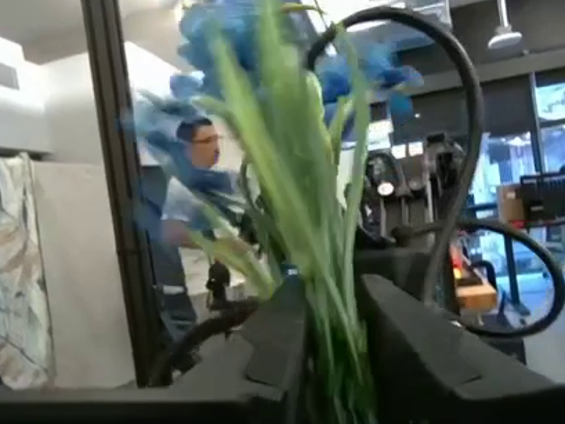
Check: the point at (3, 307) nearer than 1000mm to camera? No.
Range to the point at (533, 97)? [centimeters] 407.3cm.
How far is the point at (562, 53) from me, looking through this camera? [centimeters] 399.2cm.
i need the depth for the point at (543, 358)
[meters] 2.695m.
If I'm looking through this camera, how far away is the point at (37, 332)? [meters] 2.818m.
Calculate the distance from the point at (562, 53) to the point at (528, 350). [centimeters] 279.0cm.
